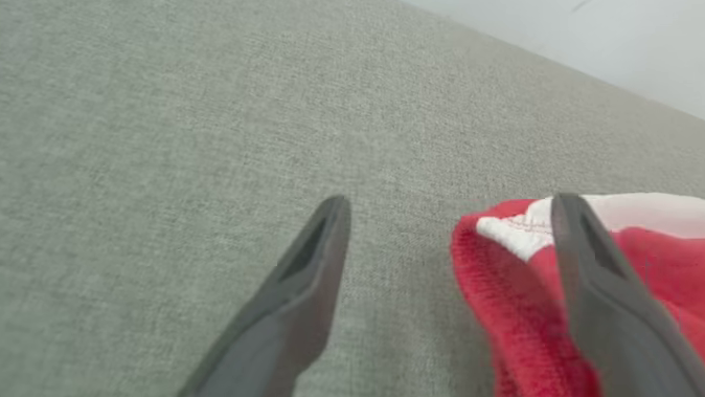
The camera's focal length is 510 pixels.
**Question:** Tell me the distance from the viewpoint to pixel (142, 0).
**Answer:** Its depth is about 24 centimetres.

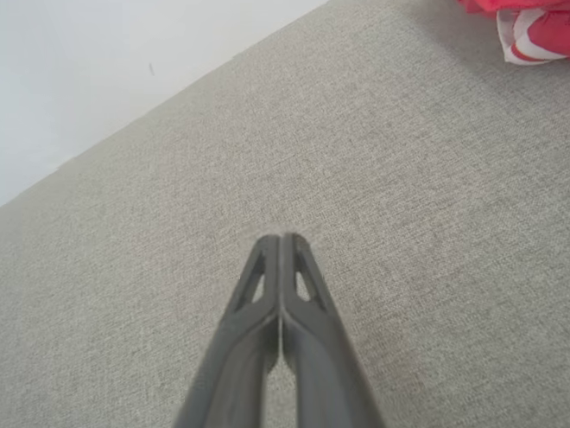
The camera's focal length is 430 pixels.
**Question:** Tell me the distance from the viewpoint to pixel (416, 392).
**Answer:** Its depth is about 14 centimetres.

